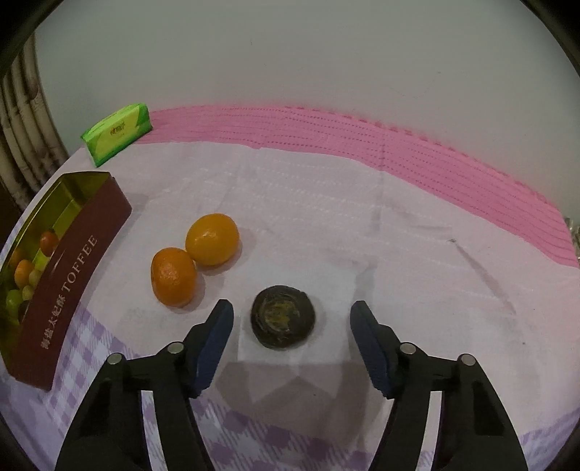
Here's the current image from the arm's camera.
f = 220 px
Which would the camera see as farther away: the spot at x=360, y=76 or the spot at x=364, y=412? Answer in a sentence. Comparing the spot at x=364, y=412 and the spot at x=360, y=76, the more distant object is the spot at x=360, y=76.
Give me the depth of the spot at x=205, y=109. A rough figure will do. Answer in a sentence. The depth of the spot at x=205, y=109 is 14 inches.
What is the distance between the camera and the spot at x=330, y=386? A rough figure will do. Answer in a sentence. Relative to the camera, the spot at x=330, y=386 sits at a depth of 4 inches.
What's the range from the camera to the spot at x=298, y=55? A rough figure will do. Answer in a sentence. The spot at x=298, y=55 sits 10 inches from the camera.
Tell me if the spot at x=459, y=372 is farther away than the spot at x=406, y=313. no
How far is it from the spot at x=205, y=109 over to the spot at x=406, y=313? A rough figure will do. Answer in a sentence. Taking depth into account, the spot at x=205, y=109 and the spot at x=406, y=313 are 17 inches apart.
